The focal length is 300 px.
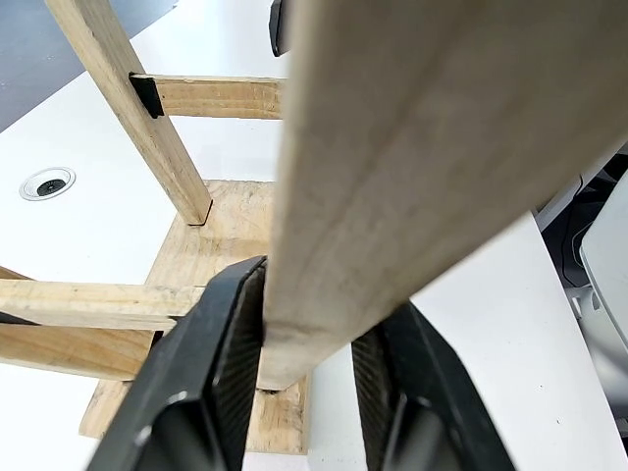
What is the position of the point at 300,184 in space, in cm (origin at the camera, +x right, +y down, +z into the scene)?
(-0.2, -0.9, 4.1)

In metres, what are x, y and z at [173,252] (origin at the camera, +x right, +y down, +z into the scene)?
(-0.132, 0.001, 0.278)

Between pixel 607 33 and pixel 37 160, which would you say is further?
pixel 37 160

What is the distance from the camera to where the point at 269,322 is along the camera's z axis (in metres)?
0.075

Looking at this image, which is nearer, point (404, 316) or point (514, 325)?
point (404, 316)

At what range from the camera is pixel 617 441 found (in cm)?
21.2

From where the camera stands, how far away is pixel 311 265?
0.184 feet

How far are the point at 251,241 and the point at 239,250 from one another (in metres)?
0.014

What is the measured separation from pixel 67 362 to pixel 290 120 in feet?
0.544

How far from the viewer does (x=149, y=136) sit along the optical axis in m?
0.214

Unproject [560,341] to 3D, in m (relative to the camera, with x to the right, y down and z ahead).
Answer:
(0.211, 0.078, 0.255)

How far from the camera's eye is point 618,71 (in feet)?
0.085

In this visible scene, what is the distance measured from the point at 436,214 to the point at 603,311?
31.7 centimetres

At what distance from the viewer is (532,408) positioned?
223mm

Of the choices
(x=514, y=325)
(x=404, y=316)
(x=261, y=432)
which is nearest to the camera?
(x=404, y=316)

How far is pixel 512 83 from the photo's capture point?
2.8cm

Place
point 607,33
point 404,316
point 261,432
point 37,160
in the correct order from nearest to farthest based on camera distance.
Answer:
1. point 607,33
2. point 404,316
3. point 261,432
4. point 37,160

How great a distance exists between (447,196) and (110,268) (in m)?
0.327

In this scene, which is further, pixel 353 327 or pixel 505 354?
pixel 505 354

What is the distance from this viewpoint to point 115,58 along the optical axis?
17.5 cm

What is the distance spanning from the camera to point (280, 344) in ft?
0.288

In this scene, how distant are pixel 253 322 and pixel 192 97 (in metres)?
0.187

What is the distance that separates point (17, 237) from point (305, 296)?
39.0cm
